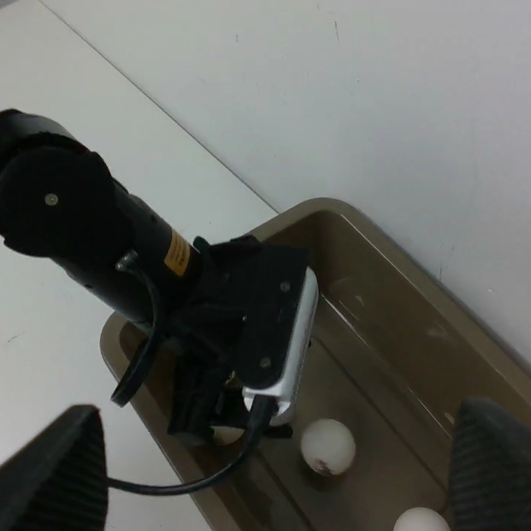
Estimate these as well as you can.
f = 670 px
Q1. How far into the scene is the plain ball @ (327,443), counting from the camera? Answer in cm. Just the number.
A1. 49.8

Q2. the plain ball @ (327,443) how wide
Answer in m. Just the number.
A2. 0.040

